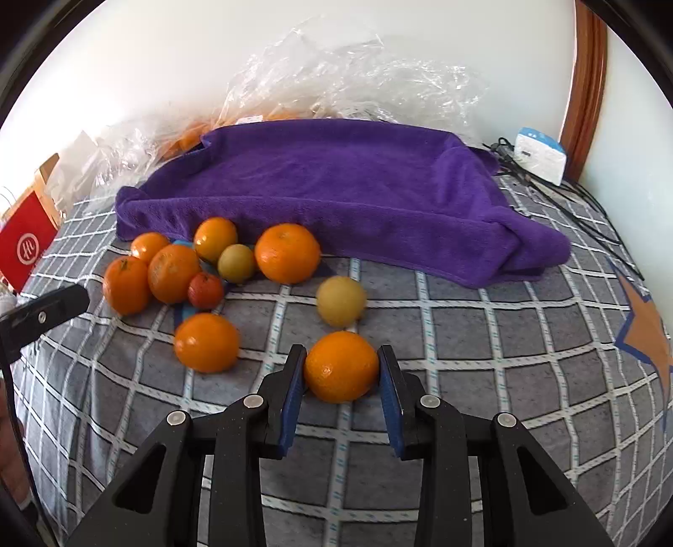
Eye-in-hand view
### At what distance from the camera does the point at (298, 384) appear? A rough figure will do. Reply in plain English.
0.09 m or so.

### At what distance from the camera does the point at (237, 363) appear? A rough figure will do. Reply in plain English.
0.13 m or so.

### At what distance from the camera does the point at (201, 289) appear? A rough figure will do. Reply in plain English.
0.14 m or so.

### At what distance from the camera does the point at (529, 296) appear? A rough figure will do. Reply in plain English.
0.15 m or so.

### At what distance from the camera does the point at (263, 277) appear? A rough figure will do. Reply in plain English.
0.17 m or so.

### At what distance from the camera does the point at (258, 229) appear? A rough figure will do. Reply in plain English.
0.17 m or so.

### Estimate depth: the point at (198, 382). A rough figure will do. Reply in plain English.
The point at (198, 382) sits about 0.12 m away.

